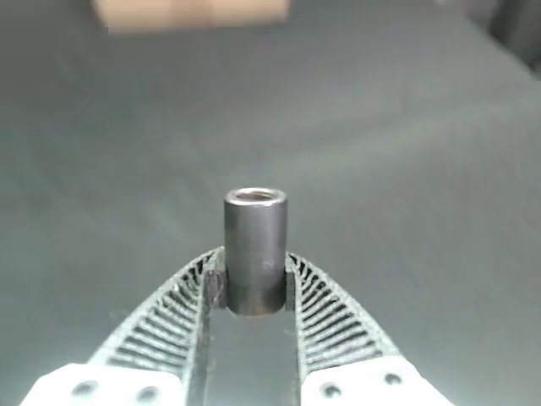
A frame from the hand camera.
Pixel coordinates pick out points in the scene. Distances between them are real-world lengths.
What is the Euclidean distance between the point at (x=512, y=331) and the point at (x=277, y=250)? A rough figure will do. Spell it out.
twenty-one centimetres
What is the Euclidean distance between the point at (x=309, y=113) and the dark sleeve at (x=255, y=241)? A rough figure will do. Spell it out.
twenty-five centimetres
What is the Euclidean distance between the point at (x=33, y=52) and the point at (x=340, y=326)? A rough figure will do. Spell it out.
thirty-seven centimetres
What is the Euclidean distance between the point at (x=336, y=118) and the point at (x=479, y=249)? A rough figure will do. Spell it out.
sixteen centimetres
